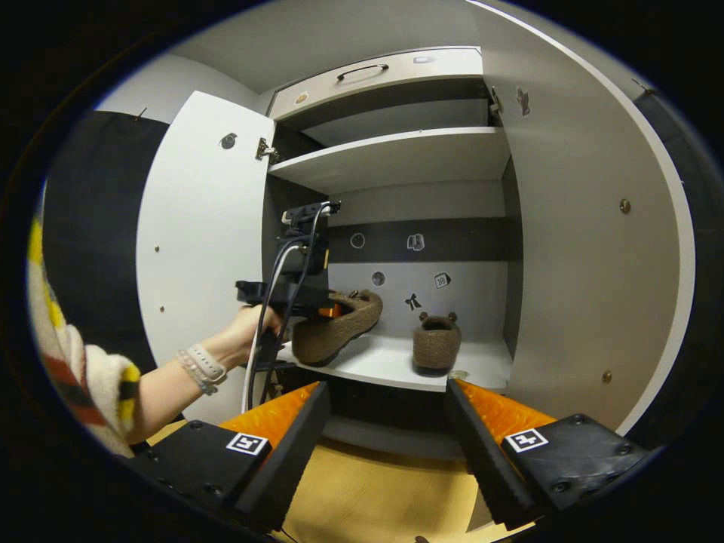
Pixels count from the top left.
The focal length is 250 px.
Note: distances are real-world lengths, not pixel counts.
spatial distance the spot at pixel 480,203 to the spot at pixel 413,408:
23.9 inches
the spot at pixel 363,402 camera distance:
20.8 inches
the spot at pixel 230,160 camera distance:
14.5 inches
